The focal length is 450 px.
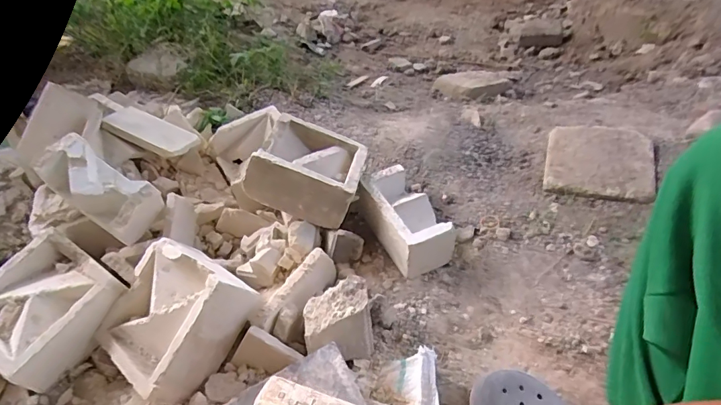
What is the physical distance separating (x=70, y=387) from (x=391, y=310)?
21.25 inches

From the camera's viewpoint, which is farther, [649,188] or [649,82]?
[649,82]

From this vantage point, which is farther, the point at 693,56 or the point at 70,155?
the point at 693,56

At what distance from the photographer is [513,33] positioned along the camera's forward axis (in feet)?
6.099

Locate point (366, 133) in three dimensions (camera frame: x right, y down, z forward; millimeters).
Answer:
(16, -176, 1141)

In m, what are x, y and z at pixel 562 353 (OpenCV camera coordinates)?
(0.313, 0.235, 0.698)

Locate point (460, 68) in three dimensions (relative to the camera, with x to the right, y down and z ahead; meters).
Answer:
(0.385, -0.516, 1.728)

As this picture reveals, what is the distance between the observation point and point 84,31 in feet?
4.799

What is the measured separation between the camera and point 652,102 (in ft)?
3.879

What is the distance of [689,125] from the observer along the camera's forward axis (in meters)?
1.020

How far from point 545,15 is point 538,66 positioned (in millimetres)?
436

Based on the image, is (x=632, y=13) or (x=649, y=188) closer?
(x=649, y=188)

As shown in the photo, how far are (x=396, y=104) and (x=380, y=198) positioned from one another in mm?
691

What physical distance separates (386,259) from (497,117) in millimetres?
561

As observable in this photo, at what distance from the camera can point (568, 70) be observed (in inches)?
64.51

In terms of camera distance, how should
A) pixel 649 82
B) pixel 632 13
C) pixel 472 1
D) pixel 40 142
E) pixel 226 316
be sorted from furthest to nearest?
pixel 472 1 > pixel 632 13 > pixel 649 82 > pixel 40 142 > pixel 226 316

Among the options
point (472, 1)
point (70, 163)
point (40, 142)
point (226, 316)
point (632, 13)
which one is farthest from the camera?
point (472, 1)

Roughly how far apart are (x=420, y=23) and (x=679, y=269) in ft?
6.089

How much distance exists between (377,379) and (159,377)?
321 millimetres

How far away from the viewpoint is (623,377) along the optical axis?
1.440 feet

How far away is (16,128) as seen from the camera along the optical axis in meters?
0.982

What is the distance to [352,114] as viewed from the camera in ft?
4.027

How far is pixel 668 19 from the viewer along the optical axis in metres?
1.423
